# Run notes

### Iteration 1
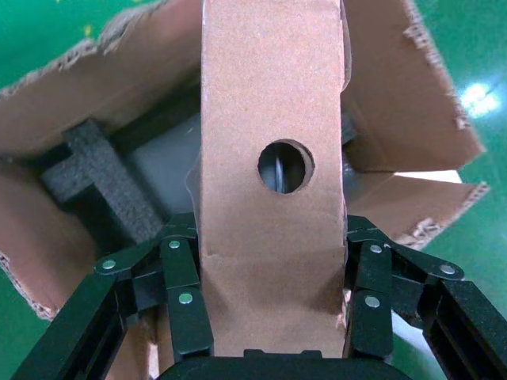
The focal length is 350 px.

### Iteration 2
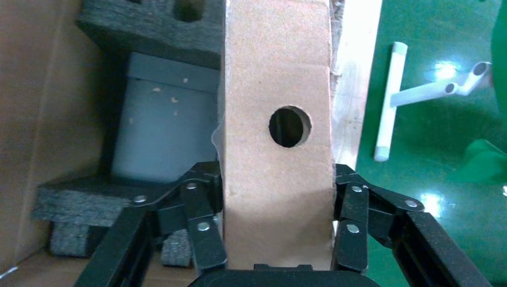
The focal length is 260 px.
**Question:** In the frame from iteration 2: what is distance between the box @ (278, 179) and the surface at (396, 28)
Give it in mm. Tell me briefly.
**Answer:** Roughly 1386 mm.

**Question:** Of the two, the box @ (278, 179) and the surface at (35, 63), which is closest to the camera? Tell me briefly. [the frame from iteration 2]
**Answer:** The box @ (278, 179) is nearer.

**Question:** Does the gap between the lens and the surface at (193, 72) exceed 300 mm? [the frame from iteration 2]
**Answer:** yes

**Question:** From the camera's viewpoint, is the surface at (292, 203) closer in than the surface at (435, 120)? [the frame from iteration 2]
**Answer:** yes

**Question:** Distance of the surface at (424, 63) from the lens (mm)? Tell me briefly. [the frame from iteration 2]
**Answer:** It's roughly 1239 mm from the lens.

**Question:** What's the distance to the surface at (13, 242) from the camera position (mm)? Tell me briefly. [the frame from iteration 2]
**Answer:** Around 301 mm.

